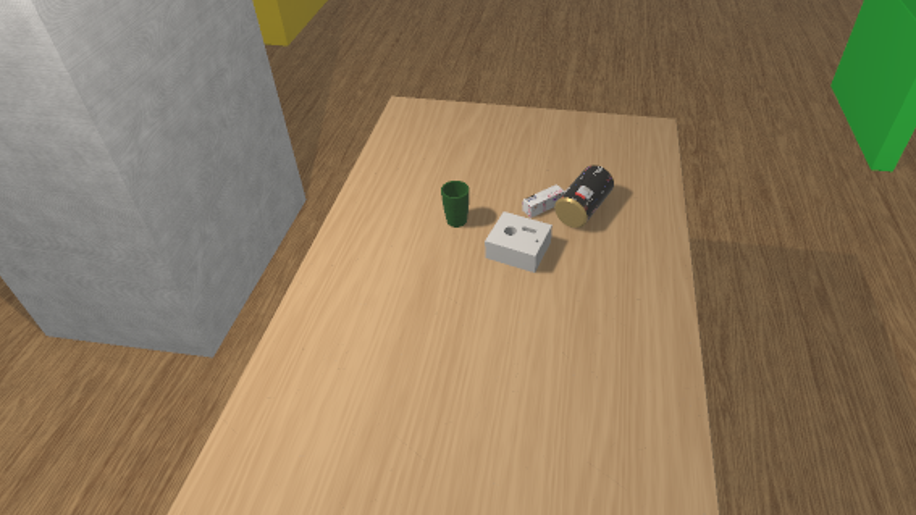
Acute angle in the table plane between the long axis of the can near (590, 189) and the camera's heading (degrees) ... 38
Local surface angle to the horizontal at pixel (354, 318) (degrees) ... 0
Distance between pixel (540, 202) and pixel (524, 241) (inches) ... 4.8
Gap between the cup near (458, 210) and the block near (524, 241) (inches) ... 2.5
